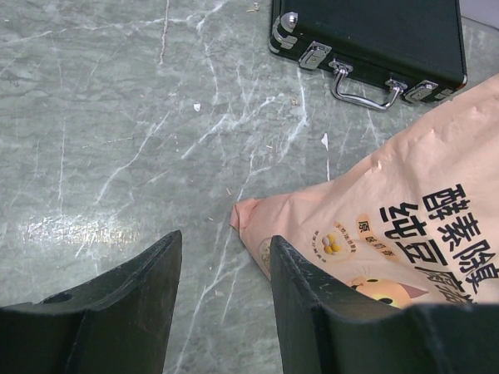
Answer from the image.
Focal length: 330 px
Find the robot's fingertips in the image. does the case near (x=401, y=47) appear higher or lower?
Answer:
Higher.
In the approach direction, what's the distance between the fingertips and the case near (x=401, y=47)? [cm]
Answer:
Around 35.9 centimeters.
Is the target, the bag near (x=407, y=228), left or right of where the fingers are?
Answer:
Right.
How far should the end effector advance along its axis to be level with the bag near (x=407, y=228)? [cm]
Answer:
Around 4.1 centimeters.
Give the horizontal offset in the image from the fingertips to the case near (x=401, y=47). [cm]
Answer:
Right 22.1 centimeters.
